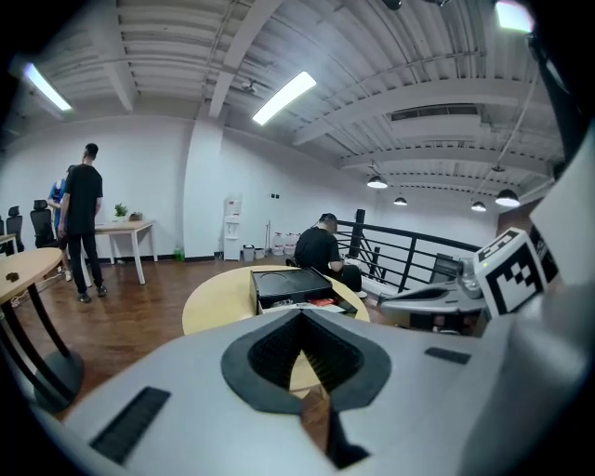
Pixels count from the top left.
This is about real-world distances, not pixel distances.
Quick check: how far is the spot at pixel <416, 209> from the spot at pixel <410, 205>?

Close to 0.31 metres.

From where the camera stands, is the spot at pixel <416, 209> or the spot at pixel <323, 118> closer?

The spot at pixel <323, 118>.

Report the depth value at the spot at pixel <197, 184>.

About 2.02 metres from the camera.

Estimate depth: the spot at pixel <272, 278>.

I'd estimate 0.45 metres.

Say whether the spot at pixel <249, 295> is located less than 0.3 metres from the camera that shot this. Return a boolean.

False

Pick the nearer of the spot at pixel <173, 211> and the spot at pixel <410, 205>.

The spot at pixel <173, 211> is closer to the camera.

